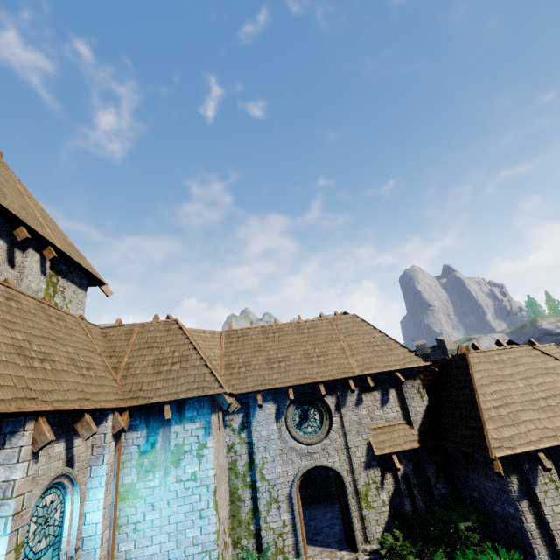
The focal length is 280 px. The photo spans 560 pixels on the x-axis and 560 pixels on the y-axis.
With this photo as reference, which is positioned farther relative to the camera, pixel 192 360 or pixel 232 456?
pixel 232 456

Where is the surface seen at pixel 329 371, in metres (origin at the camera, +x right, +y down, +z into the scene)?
(2.19, 4.05, 12.39)

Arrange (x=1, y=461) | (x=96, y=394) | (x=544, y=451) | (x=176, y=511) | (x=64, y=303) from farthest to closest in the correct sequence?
(x=64, y=303) > (x=544, y=451) > (x=176, y=511) > (x=96, y=394) > (x=1, y=461)

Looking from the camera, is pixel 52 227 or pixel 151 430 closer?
pixel 151 430

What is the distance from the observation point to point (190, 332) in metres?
13.1

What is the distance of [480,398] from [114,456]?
480 inches

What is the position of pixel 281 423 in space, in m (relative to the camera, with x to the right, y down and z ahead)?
(0.05, 5.96, 11.59)

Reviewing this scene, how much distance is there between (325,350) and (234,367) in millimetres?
4378

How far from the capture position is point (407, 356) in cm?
1297

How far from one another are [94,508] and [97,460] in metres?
1.03

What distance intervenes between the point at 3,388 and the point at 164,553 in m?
6.45

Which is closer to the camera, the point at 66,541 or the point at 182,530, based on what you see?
the point at 66,541

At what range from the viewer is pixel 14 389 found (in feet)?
16.3

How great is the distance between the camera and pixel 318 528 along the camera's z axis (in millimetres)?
12242

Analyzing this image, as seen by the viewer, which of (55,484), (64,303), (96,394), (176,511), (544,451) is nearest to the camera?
(55,484)

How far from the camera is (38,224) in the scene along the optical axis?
10492mm

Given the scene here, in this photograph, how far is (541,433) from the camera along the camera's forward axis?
916 cm

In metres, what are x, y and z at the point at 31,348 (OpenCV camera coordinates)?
(-5.55, 1.54, 6.27)

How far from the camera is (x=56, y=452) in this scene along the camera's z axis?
6.19m

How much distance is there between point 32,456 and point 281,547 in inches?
364

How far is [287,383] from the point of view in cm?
1192

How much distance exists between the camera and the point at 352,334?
14.2 m

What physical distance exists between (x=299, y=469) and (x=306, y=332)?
5902 millimetres
